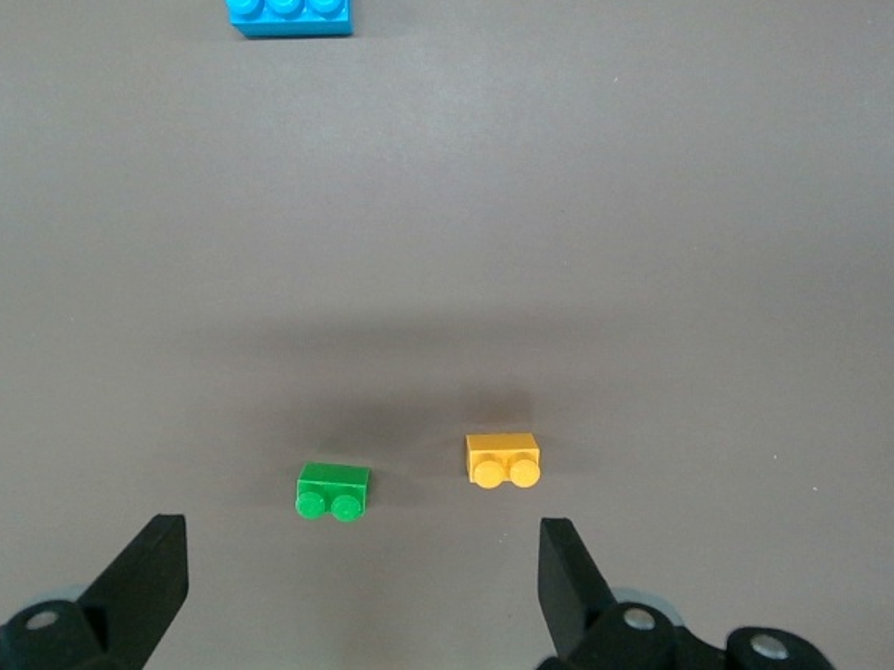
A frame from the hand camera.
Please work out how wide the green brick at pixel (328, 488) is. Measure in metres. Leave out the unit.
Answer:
0.062
